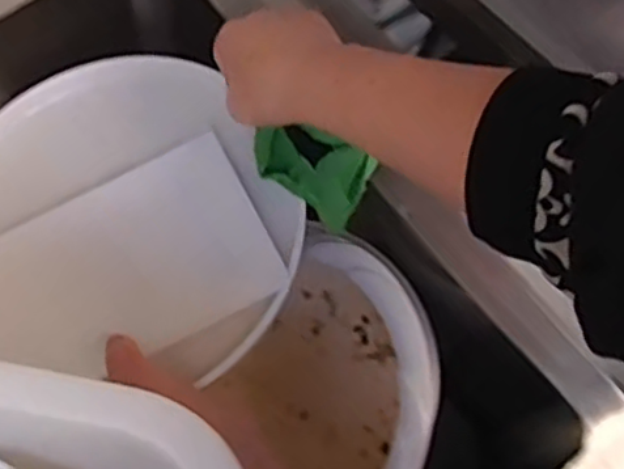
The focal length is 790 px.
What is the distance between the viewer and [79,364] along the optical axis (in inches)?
19.54

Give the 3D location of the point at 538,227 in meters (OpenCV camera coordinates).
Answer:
(0.100, -0.003, 0.352)

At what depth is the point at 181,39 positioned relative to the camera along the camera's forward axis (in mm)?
701

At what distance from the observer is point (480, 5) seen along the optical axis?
1.758 feet

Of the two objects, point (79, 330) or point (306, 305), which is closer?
point (79, 330)

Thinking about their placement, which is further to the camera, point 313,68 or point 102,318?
point 102,318

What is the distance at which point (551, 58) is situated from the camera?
520 mm

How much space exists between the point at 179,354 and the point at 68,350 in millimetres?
76

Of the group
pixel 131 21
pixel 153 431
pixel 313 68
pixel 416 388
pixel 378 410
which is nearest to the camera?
pixel 153 431

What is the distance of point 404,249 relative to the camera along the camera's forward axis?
24.48 inches

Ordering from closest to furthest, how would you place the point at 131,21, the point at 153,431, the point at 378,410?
the point at 153,431 → the point at 378,410 → the point at 131,21

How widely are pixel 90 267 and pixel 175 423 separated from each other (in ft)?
0.793

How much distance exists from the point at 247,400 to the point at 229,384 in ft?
0.076

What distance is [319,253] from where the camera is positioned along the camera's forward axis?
1.887 ft

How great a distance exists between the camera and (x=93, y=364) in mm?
495

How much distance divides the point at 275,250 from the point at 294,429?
0.578ft

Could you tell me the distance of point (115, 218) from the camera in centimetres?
55.4

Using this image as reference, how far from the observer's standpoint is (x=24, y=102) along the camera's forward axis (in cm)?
57.1

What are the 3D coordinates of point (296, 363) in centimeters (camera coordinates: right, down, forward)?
(-1.3, 10.3, 63.1)

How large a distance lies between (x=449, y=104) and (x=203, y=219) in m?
0.203

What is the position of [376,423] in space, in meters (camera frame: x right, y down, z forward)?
(0.047, 0.140, 0.584)

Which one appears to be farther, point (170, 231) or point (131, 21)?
point (131, 21)

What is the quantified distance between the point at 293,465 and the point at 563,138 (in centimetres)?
37.2
